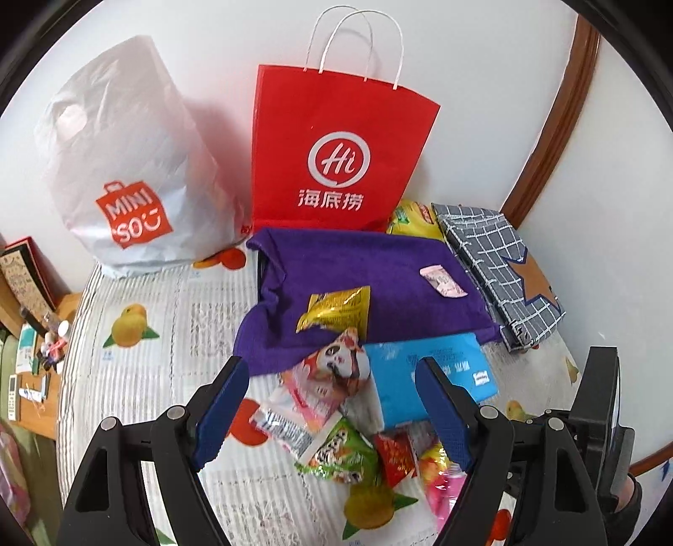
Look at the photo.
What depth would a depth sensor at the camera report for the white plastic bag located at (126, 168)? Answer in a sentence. It's 7.1 inches away.
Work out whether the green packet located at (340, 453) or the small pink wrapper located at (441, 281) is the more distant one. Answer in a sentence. I think the small pink wrapper.
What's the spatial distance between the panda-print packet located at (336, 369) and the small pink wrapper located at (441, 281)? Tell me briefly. About 10.2 inches apart.
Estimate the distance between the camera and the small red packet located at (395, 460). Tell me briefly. 7.6 inches.
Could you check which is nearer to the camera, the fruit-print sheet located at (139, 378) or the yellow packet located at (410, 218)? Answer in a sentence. It's the fruit-print sheet.
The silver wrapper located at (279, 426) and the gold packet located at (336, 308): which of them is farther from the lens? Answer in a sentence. The gold packet is the farther one.
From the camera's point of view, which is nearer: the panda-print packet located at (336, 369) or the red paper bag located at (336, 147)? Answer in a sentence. The panda-print packet is closer to the camera.
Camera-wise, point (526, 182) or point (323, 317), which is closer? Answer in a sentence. Point (323, 317) is closer.
